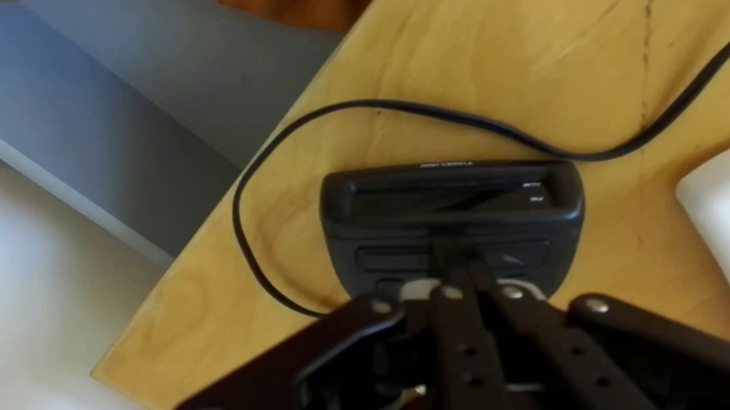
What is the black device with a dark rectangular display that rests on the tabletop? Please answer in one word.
Clock

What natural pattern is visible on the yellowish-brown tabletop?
The tabletop displays a wood grain pattern.

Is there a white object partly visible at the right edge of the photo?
Yes, there is.

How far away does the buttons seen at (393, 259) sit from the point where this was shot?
193 millimetres.

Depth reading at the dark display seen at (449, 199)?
198 millimetres.

